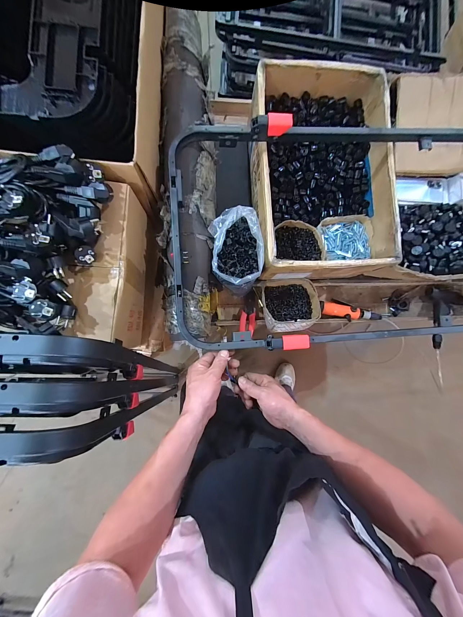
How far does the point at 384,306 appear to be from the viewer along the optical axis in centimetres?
81.7

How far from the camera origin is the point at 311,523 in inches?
11.41

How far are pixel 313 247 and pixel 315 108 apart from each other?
0.41 metres

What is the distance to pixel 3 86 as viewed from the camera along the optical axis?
0.40 meters

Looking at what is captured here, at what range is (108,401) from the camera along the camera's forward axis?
1.452ft

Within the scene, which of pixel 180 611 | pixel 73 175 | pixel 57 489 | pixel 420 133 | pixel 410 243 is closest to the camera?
pixel 180 611

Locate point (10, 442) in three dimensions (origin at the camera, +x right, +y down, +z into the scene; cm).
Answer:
(-29.9, 18.1, 32.1)

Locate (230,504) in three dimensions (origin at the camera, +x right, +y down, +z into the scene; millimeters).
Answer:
(-2, 247, 299)

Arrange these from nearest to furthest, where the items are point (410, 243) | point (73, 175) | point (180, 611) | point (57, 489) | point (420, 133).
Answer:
point (180, 611), point (73, 175), point (420, 133), point (410, 243), point (57, 489)

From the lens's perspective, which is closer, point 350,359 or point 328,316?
point 328,316

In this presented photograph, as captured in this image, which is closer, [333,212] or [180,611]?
[180,611]

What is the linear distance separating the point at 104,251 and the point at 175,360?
106.2cm

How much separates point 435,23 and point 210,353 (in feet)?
6.61

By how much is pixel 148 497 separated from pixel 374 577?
0.984ft

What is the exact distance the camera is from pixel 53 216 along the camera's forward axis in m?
0.40

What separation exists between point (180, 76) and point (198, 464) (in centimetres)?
87.2

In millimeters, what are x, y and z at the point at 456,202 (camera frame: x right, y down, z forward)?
(685, -321, 721)

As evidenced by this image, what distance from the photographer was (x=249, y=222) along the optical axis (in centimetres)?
58.1

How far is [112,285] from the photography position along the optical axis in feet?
1.52

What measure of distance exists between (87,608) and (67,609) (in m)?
0.02

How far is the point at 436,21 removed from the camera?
1208 mm

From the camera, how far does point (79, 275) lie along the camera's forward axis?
18.33 inches

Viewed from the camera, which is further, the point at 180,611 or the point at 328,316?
the point at 328,316
